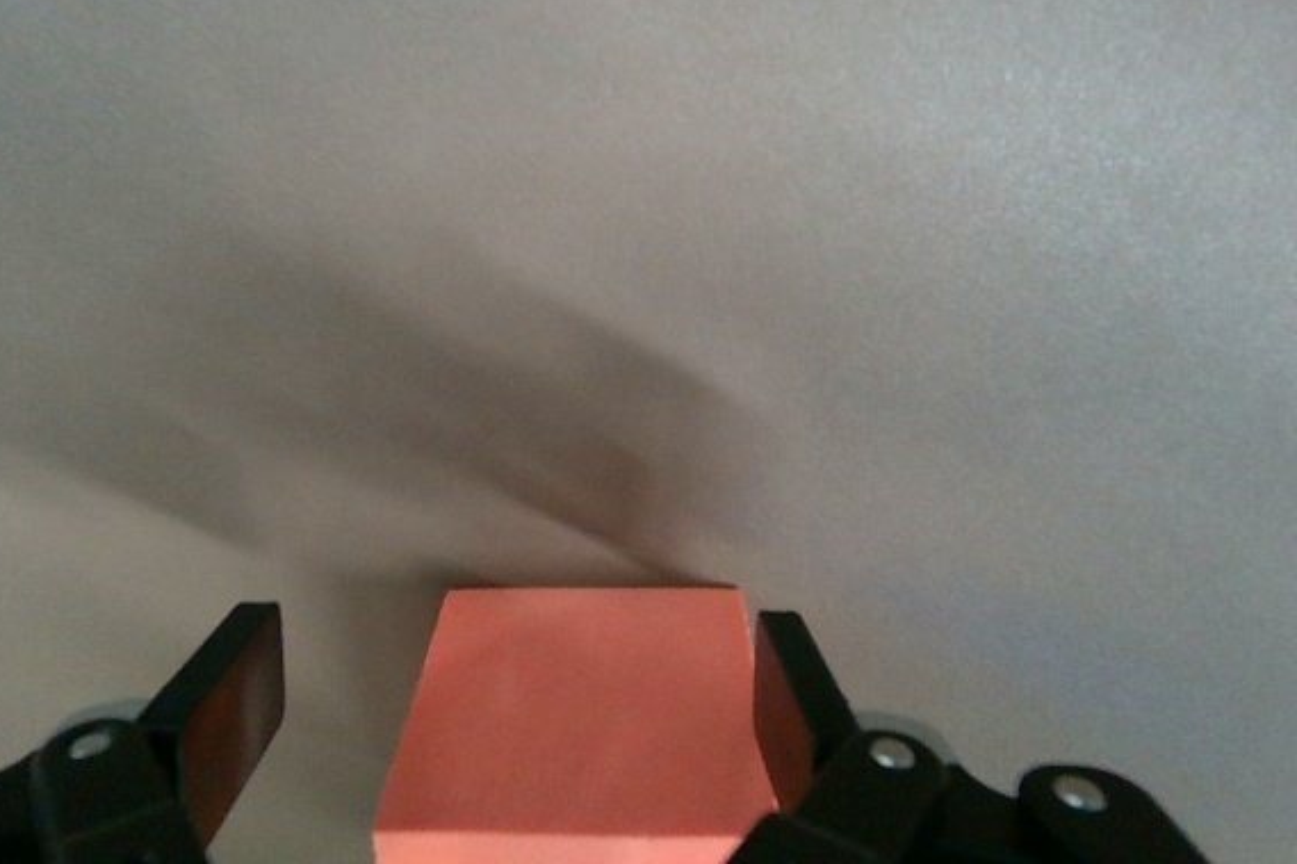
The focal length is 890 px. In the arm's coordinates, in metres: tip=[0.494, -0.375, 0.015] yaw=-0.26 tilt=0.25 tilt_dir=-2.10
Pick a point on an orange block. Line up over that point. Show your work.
Orange block: at (591, 726)
Spot straight below the gripper: (519, 660)
Offset right in the image ≈ 0.014 m
Offset up in the image ≈ -0.001 m
Image right, in the arm's axes = (cos(yaw), sin(yaw)) = (cos(-0.26), sin(-0.26)) = (0.966, -0.257)
Image up, in the arm's axes = (-sin(yaw), cos(yaw)) = (0.257, 0.966)
Move = offset right · image right + offset up · image up = 0.014 · (0.966, -0.257) + (-0.001) · (0.257, 0.966) = (0.013, -0.005) m
New position = tip + move = (0.494, -0.375) + (0.013, -0.005) = (0.507, -0.380) m
Distance to move = √(0.013² + (-0.005)²) = 0.014 m
Lined up already (within 0.02 m)? 0.014 < 0.02, so yes
